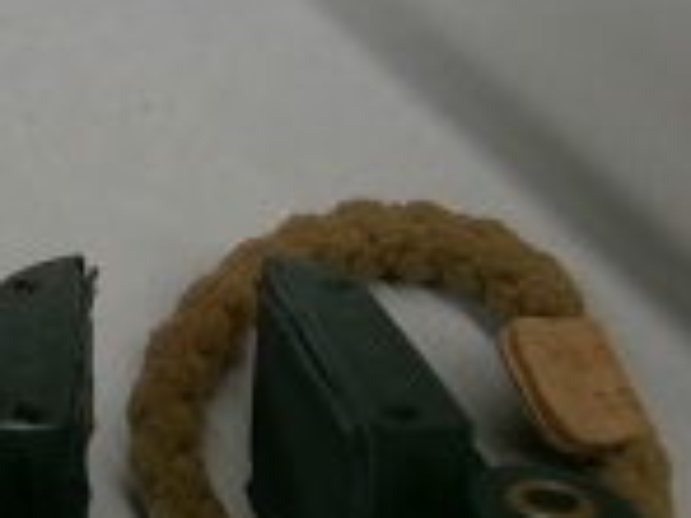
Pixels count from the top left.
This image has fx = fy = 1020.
<question>Would you say the small leather-coloured tag located at (x=571, y=385) or pixel (x=637, y=128) is farther from the camera?</question>
<answer>pixel (x=637, y=128)</answer>
<question>So how far away from us is pixel (x=319, y=105) in this picture?</question>
<answer>~5.5 inches</answer>
<question>Range to pixel (x=86, y=67)?</question>
<answer>~5.5 inches</answer>
<question>I need to know if pixel (x=319, y=352) is closer than 5.4 inches to the camera.</question>
<answer>yes</answer>
